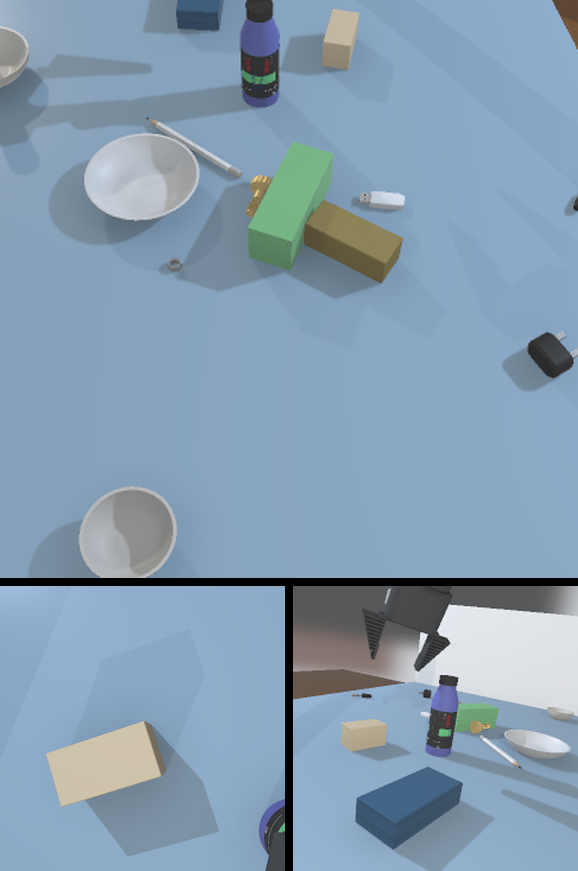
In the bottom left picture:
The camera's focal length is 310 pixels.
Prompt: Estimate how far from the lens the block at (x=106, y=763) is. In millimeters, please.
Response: About 185 mm from the camera.

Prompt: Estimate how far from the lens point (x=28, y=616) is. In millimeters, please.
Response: About 239 mm from the camera.

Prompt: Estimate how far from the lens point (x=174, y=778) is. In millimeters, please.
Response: About 217 mm from the camera.

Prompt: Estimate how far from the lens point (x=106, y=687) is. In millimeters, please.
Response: About 227 mm from the camera.

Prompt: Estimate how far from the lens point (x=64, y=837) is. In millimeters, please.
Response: About 227 mm from the camera.

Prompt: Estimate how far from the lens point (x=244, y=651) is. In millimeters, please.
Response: About 214 mm from the camera.

